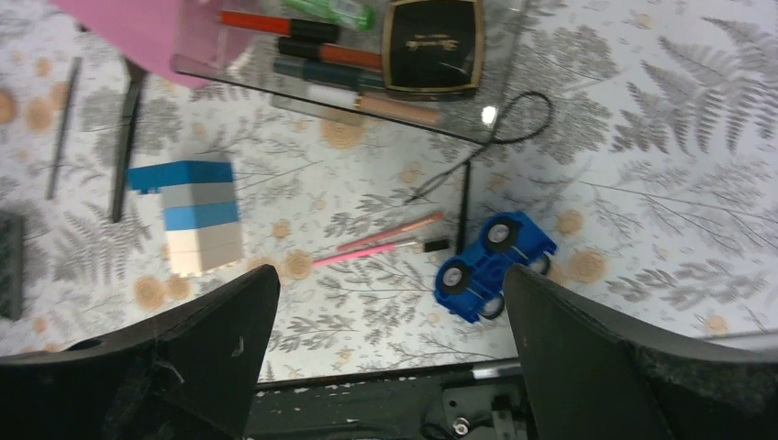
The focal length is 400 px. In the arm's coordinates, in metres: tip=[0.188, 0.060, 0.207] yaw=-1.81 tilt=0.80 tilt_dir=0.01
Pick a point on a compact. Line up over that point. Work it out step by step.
Compact: at (431, 44)
Where the gripper would land: (451, 220)
Gap right in the picture ≈ -0.004 m
Gap up in the picture ≈ 0.123 m
Picture right, in the arm's axes = (cos(yaw), sin(yaw)) = (cos(-1.81), sin(-1.81)) = (-0.237, -0.972)
Picture up, in the arm's axes = (-sin(yaw), cos(yaw)) = (0.972, -0.237)
Move = gap right · picture right + gap up · picture up = -0.004 · (-0.237, -0.972) + 0.123 · (0.972, -0.237) = (0.121, -0.025) m
New position = tip + move = (0.188, 0.060) + (0.121, -0.025) = (0.309, 0.035) m
Distance to move = √(0.121² + (-0.025)²) = 0.124 m
Already lined up (within 0.02 m)? 0.124 ≥ 0.02, so no
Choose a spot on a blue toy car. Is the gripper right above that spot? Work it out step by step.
Blue toy car: at (495, 266)
Where the gripper would land: (451, 220)
Gap right in the picture ≈ 0.040 m
Gap up in the picture ≈ -0.032 m
Picture right, in the arm's axes = (cos(yaw), sin(yaw)) = (cos(-1.81), sin(-1.81)) = (-0.237, -0.972)
Picture up, in the arm's axes = (-sin(yaw), cos(yaw)) = (0.972, -0.237)
Move = gap right · picture right + gap up · picture up = 0.040 · (-0.237, -0.972) + (-0.032) · (0.972, -0.237) = (-0.041, -0.031) m
New position = tip + move = (0.188, 0.060) + (-0.041, -0.031) = (0.147, 0.029) m
Distance to move = √((-0.041)² + (-0.031)²) = 0.051 m
Lined up (within 0.02 m)? 0.051 ≥ 0.02, so no
